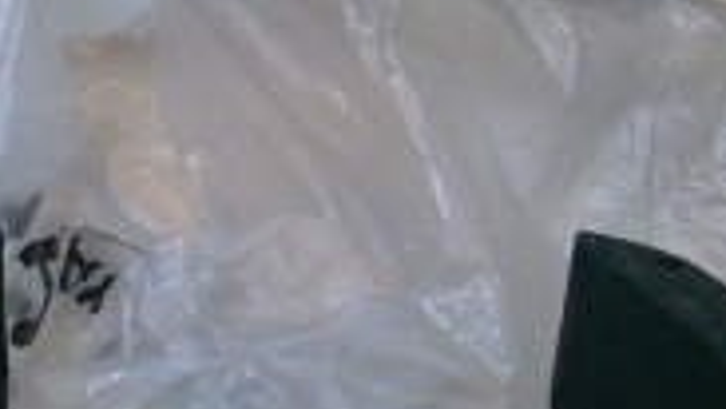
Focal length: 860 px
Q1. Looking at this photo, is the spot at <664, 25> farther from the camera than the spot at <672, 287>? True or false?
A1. True.

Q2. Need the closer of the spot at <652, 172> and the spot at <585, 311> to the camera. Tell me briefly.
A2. The spot at <585, 311> is nearer the lens.

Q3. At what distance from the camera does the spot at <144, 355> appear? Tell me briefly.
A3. Depth: 186 mm.

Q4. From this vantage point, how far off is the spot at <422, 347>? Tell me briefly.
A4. 180 mm.

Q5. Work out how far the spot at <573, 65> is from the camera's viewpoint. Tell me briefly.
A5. It's about 193 mm away.

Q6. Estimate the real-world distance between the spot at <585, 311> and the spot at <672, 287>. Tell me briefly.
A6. Estimated: 11 mm.

